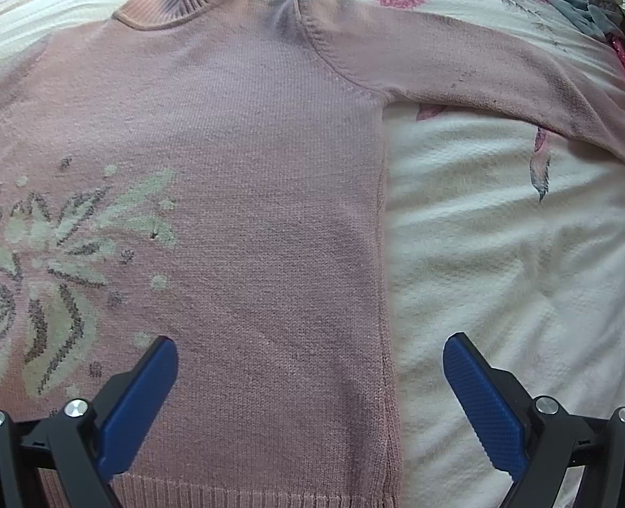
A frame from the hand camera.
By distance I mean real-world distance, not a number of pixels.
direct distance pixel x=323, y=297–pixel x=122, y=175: 20 centimetres
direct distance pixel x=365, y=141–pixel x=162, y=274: 19 centimetres
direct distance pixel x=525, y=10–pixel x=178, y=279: 58 centimetres
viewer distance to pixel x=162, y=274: 23 centimetres
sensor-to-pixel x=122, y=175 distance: 25 centimetres
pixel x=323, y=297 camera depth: 23 centimetres
